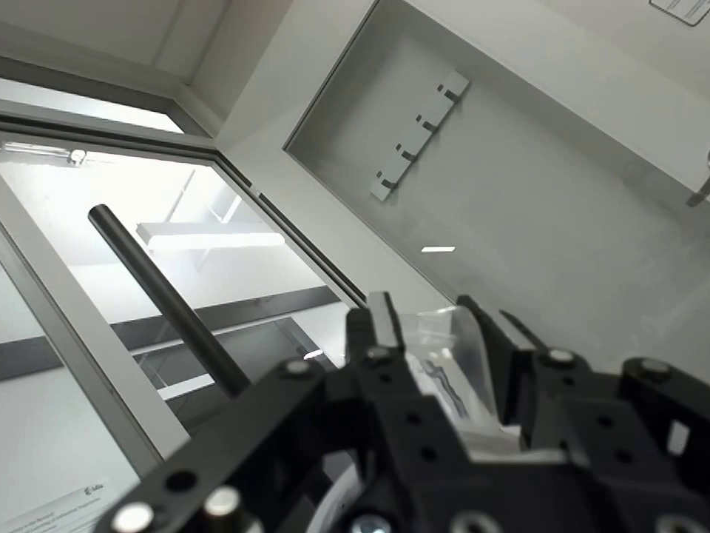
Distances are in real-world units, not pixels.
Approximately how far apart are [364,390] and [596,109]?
1.669 metres

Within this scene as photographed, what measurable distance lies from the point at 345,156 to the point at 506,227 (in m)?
0.618

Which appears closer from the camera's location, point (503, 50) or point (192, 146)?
point (503, 50)

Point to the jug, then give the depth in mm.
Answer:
(450, 354), 175 mm

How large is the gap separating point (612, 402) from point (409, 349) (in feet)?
0.240

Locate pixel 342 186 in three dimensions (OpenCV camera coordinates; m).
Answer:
(-0.049, -0.295, 1.997)

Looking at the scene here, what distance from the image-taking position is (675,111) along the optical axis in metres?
1.488

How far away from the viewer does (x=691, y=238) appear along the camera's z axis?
60.68 inches

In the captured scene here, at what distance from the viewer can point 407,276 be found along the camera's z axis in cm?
186.5

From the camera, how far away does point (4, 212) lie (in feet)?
3.211

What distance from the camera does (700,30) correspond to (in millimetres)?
1528

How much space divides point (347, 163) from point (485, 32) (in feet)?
2.023

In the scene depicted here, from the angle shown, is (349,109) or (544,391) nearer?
(544,391)

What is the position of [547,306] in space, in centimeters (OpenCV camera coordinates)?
(60.2, 12.4, 174.0)

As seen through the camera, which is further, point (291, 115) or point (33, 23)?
point (291, 115)

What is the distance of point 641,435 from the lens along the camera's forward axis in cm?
9.7

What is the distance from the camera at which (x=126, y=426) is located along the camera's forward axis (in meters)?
1.160

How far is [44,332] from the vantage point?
0.990m
